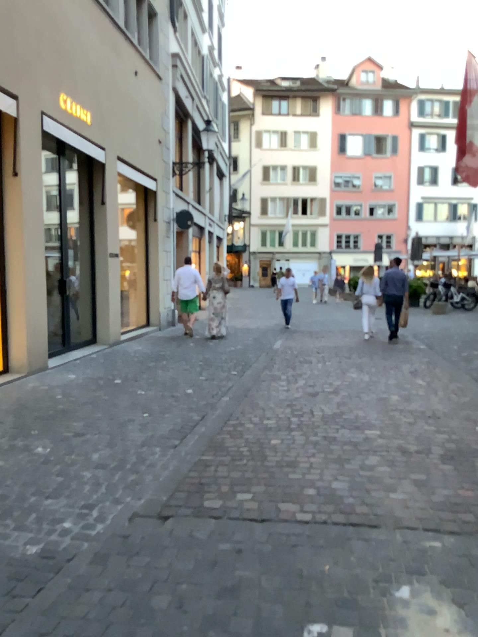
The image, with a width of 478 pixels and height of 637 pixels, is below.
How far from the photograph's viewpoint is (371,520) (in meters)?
2.83

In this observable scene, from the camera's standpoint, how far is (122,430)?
4.46 meters

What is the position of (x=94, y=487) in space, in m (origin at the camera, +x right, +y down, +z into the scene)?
(-0.91, 1.12, 3.33)

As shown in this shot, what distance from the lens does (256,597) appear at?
7.08 feet

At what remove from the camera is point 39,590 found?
2234 mm

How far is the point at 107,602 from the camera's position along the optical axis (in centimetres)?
215

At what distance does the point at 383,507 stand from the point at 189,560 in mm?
1181

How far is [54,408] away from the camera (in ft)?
16.2

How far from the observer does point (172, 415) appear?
4879mm

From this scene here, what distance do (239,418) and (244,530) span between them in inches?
81.5

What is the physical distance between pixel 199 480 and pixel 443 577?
1623mm

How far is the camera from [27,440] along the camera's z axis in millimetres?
4121

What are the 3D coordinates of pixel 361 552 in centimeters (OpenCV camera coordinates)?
(58, 114, 248)

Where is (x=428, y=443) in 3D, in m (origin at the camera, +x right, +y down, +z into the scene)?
(1.47, 1.02, 4.07)

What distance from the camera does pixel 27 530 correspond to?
275 cm
